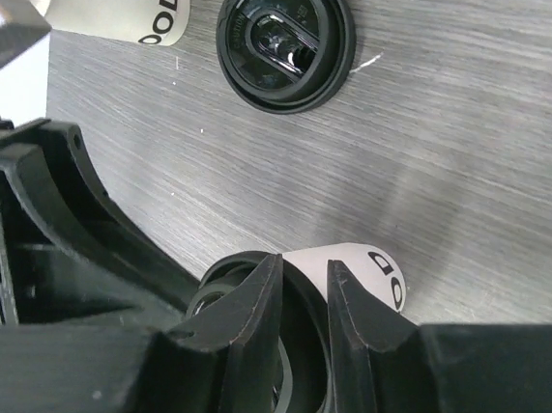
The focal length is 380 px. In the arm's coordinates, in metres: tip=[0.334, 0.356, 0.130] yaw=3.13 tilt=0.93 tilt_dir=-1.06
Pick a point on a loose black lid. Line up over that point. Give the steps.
Loose black lid: at (283, 51)
Spot straight below the gripper: (405, 238)
Gap right in the picture ≈ -0.064 m
Gap up in the picture ≈ 0.115 m
Picture right, in the arm's axes = (cos(yaw), sin(yaw)) = (cos(3.13), sin(3.13)) = (-1.000, 0.012)
Picture up, in the arm's axes = (-sin(yaw), cos(yaw)) = (-0.012, -1.000)
Move = gap right × picture right + gap up × picture up = -0.064 × (-1.000, 0.012) + 0.115 × (-0.012, -1.000) = (0.063, -0.116) m
Target = tip + move = (0.334, 0.356) + (0.063, -0.116) = (0.397, 0.240) m
Distance to move = √(0.063² + (-0.116)²) = 0.132 m
Lined up already (within 0.02 m)? 0.132 ≥ 0.02, so no
